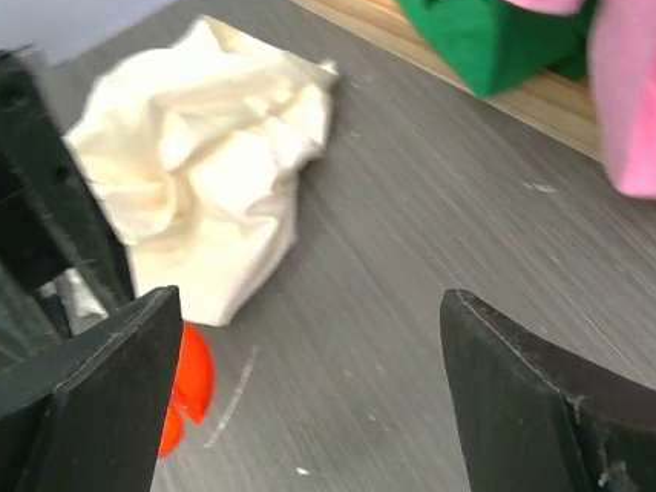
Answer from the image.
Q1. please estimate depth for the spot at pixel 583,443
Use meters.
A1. 0.072 meters

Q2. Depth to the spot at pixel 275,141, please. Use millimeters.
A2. 483 millimeters

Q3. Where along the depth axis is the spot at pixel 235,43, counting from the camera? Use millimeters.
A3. 563 millimeters

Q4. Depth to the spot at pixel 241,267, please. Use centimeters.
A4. 44.7 centimeters

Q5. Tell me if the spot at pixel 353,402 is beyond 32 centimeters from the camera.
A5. Yes

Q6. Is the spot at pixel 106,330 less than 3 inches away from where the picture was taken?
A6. No

